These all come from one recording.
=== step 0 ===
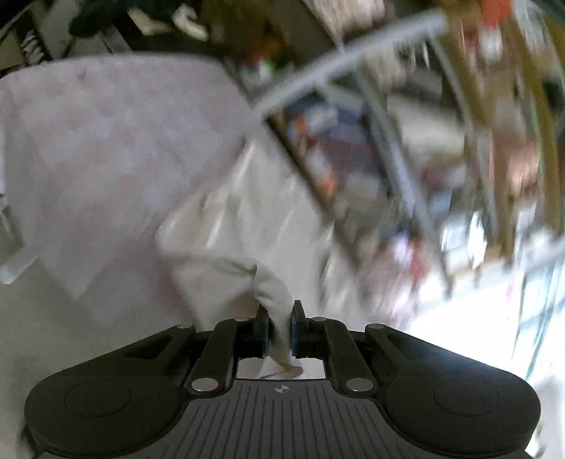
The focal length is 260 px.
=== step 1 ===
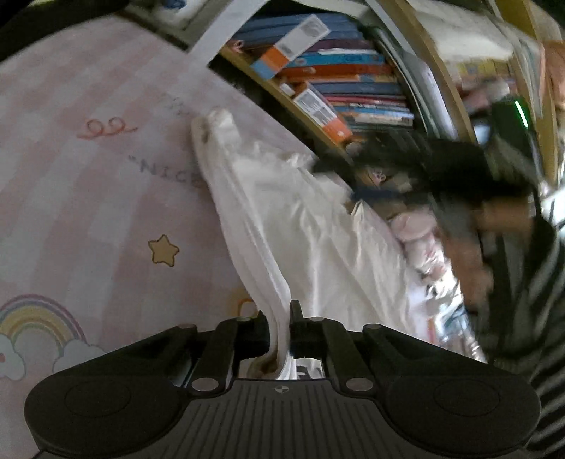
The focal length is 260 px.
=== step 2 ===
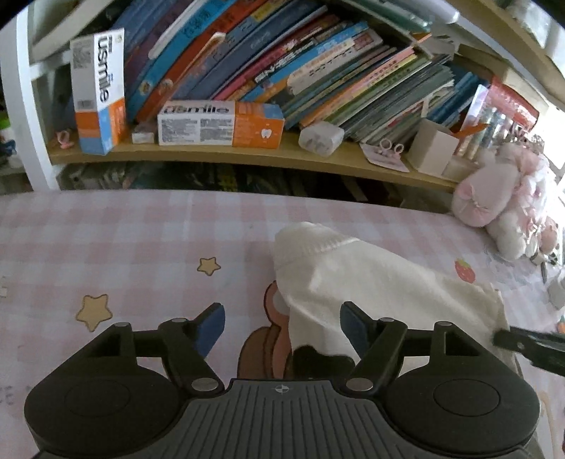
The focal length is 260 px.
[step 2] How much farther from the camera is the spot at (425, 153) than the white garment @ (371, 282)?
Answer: 13 centimetres
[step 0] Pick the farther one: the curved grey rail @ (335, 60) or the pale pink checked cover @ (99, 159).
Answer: the curved grey rail
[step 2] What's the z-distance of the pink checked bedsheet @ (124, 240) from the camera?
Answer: 22 centimetres
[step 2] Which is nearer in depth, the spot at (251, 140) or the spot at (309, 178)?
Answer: the spot at (251, 140)
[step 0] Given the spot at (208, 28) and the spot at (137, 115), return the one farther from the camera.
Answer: the spot at (208, 28)
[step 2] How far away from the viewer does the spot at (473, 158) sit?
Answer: 33 centimetres
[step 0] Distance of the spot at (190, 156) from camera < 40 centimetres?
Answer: yep
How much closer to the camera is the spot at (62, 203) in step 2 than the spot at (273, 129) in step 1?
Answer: 17 centimetres
